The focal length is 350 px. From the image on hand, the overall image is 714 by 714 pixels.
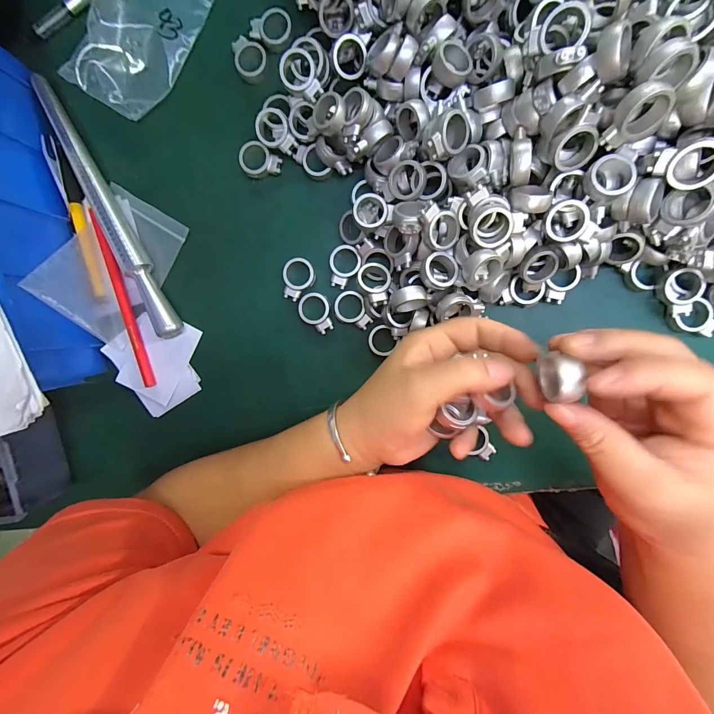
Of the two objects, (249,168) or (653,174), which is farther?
(249,168)

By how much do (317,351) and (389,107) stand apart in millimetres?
189

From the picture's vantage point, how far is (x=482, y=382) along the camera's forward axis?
18.4 cm

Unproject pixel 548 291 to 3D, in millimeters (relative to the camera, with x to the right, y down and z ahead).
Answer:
(147, -50, 265)

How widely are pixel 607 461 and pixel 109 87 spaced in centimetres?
43.6

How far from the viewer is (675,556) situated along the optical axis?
0.183m

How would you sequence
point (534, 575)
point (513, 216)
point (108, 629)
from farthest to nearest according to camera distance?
point (513, 216) > point (534, 575) > point (108, 629)

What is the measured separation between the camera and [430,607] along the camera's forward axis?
0.165 m

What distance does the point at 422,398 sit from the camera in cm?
18.6

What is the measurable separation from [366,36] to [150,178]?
0.204 meters

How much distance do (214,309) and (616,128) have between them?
305mm

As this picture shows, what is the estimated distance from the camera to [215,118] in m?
0.288

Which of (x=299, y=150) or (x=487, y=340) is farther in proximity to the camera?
(x=299, y=150)

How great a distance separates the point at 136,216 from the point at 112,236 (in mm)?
32

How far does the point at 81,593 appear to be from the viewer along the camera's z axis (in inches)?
5.55

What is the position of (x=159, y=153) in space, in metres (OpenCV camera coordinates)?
(-0.167, -0.172, 0.293)

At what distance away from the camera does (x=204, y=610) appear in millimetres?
126

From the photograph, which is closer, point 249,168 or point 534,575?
point 534,575

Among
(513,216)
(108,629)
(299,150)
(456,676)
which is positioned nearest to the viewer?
(108,629)

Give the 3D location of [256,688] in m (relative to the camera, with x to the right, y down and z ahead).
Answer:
(-0.034, 0.113, 0.118)

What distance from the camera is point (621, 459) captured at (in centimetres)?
16.7

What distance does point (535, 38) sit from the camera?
205mm

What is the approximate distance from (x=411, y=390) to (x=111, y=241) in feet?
0.899
